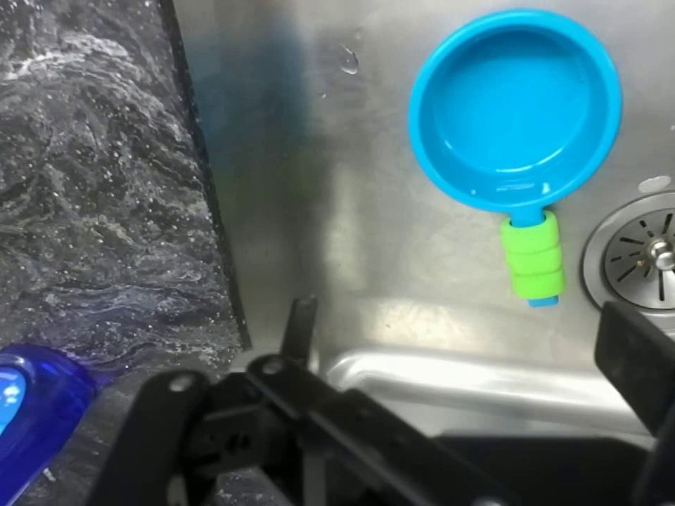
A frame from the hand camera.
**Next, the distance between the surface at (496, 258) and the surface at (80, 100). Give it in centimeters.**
29.1

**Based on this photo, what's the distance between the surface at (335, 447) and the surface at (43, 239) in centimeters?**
28.8

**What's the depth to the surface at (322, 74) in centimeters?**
35.4

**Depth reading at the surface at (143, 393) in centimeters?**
10.6

